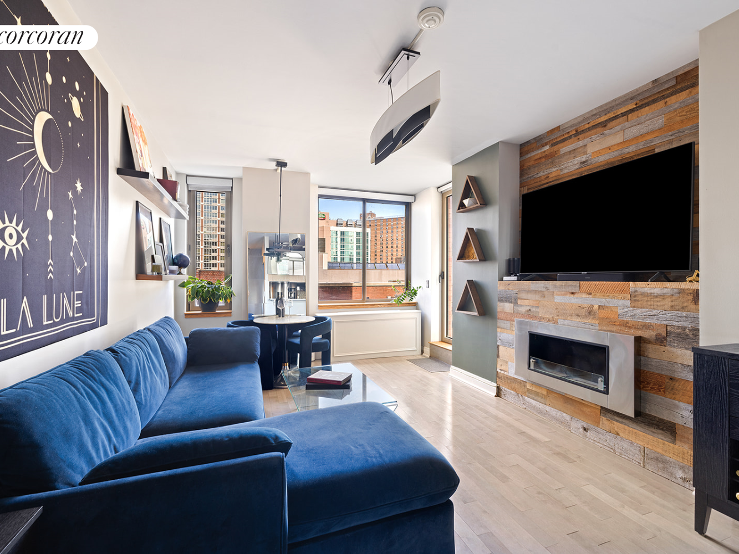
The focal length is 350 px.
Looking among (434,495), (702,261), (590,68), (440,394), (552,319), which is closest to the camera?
(434,495)

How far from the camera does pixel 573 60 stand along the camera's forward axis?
85.7 inches

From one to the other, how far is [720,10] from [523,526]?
108 inches

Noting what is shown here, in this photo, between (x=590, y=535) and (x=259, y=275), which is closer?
(x=590, y=535)

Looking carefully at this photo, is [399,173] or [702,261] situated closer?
[702,261]

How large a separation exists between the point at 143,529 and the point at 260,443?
0.34m

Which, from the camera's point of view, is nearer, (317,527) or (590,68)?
(317,527)

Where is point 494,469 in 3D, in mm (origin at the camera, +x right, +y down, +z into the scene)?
(788, 1210, 2194)

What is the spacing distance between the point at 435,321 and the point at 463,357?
128 centimetres

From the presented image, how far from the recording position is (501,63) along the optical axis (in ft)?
7.26

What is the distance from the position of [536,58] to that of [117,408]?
2908 mm

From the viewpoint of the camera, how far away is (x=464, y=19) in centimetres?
183

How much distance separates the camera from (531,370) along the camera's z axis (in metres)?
3.06

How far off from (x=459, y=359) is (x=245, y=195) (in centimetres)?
338

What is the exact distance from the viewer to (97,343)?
2038 millimetres

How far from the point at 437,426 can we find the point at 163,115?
347cm

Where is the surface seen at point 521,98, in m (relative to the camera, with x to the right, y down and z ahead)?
(1.16, -1.36, 2.65)

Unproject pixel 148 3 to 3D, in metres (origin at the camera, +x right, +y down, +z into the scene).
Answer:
(-1.09, -1.35, 1.74)

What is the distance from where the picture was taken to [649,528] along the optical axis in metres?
1.67

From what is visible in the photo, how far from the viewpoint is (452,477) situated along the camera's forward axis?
1390 millimetres

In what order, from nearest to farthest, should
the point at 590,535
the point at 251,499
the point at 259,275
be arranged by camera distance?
1. the point at 251,499
2. the point at 590,535
3. the point at 259,275

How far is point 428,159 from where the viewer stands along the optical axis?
4.06 metres

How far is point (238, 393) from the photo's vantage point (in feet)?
7.31
